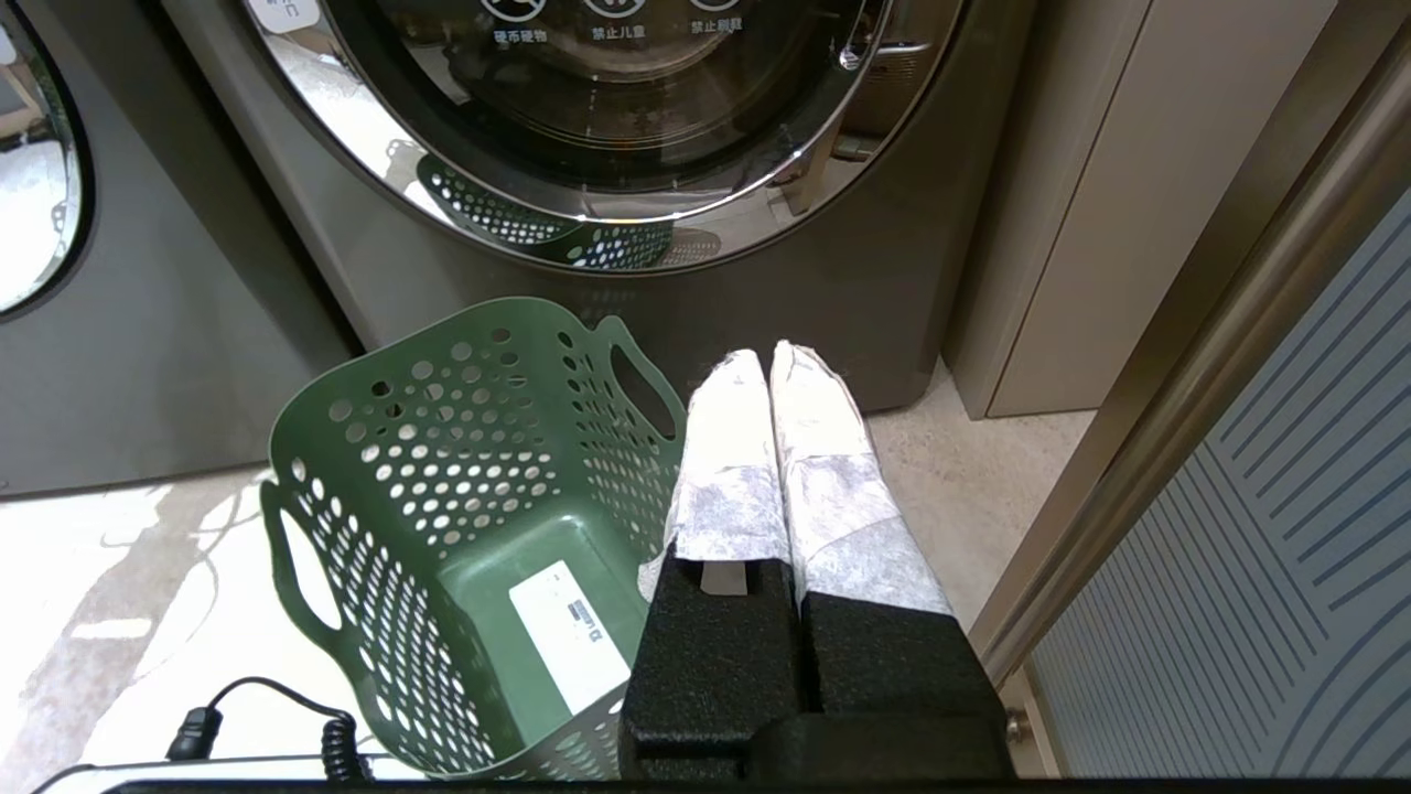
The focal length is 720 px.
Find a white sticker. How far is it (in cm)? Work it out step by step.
Location: (570, 637)
Edge pixels: (539, 653), (598, 618)
Size in the image = sqrt((598 - 539)^2 + (653 - 618)^2) = 69 px
Physical size: about 6.8 cm
Depth = focal length * physical size / size in the image = 720 * 6.8 / 69 = 71.0 cm
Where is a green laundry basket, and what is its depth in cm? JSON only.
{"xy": [477, 467], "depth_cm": 74.3}
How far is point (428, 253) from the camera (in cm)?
66.1
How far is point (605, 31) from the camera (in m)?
0.515
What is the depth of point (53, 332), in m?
0.707
